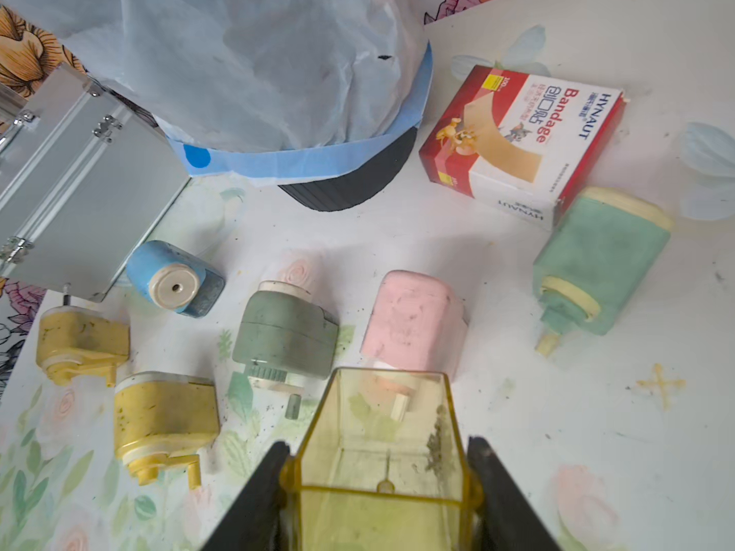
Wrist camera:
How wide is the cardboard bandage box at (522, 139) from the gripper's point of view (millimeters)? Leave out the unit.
132
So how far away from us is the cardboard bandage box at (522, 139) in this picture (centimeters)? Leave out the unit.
28.0
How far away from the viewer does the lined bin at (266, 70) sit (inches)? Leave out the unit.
8.6
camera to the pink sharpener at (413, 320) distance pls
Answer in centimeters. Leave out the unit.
22.7
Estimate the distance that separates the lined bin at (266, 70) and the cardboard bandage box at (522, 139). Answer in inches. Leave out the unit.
7.9
